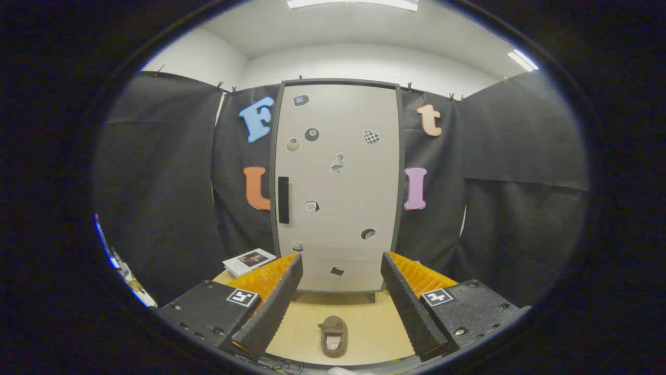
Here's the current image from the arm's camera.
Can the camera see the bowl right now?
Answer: nope
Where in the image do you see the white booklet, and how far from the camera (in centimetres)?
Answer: x=248, y=261, 66.3 centimeters
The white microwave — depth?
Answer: I don't see the white microwave anywhere in the frame.
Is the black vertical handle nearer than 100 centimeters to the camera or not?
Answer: yep
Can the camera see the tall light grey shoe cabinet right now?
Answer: yep
